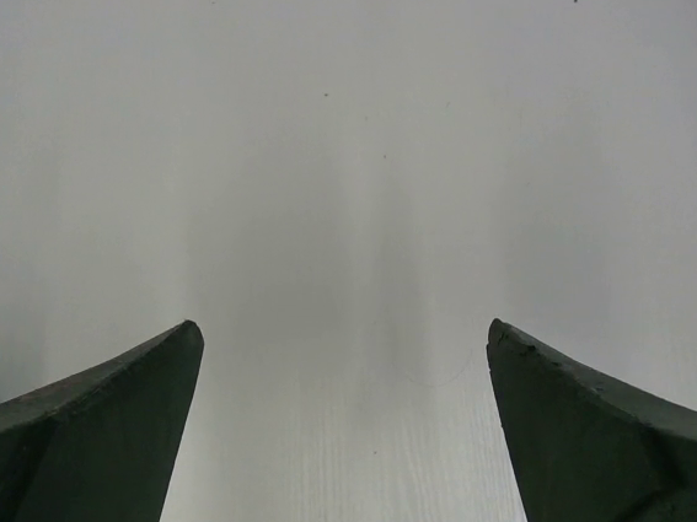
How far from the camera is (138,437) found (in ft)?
0.343

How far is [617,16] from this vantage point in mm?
346

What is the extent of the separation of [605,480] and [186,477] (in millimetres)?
302

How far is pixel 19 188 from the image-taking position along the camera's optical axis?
38.3 cm

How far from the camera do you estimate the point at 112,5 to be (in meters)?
0.408

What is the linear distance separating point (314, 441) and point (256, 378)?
2.24 inches

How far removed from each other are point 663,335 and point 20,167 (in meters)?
0.486

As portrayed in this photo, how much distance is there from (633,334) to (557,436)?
0.243 metres

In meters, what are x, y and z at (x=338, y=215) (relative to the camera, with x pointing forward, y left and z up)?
(0.342, 0.007, 0.032)

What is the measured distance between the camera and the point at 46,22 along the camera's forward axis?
1.358 ft

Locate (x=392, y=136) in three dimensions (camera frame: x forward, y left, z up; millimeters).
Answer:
(349, -32, 90)

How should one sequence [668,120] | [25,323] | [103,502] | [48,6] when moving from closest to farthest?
[103,502] < [668,120] < [25,323] < [48,6]

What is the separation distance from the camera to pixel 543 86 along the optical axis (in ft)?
1.122

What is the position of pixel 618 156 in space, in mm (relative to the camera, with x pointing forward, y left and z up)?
(324, -185, 71)

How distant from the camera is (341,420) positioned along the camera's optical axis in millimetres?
313

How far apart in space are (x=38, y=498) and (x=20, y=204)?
38.3 centimetres

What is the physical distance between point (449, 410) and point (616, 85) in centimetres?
25.4

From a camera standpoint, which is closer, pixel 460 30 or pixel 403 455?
pixel 403 455

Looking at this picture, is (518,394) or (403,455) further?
(403,455)

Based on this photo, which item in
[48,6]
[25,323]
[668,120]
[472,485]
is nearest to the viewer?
[472,485]

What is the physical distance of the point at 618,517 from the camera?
0.077 metres

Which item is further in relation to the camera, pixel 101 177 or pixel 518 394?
pixel 101 177

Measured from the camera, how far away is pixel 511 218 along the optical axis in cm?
32.5
